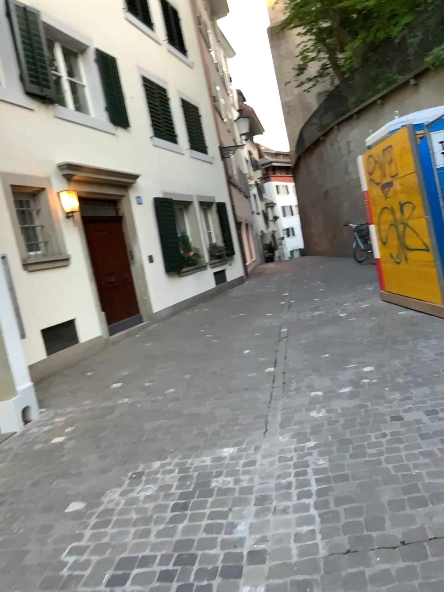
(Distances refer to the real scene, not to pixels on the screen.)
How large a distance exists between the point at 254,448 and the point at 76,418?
6.38ft

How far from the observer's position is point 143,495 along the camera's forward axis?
2838 mm

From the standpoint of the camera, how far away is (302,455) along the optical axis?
2.93 metres

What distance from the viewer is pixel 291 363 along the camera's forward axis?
16.4 ft

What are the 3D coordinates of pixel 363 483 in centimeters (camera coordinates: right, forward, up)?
(71, 248, -97)

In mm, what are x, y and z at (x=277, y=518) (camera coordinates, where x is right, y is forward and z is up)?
(270, 2363, -1091)

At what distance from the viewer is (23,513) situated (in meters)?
2.88

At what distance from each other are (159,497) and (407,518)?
133cm

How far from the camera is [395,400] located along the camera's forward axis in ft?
11.2

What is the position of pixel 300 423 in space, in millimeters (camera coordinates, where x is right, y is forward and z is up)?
(552, 3424, -924)

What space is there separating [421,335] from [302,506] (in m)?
3.03

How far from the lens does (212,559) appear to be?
7.09 ft

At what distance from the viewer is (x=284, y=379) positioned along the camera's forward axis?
14.8 ft

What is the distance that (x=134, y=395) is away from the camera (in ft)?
15.8

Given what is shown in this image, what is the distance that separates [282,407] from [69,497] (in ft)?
5.43

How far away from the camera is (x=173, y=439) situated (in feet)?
11.7
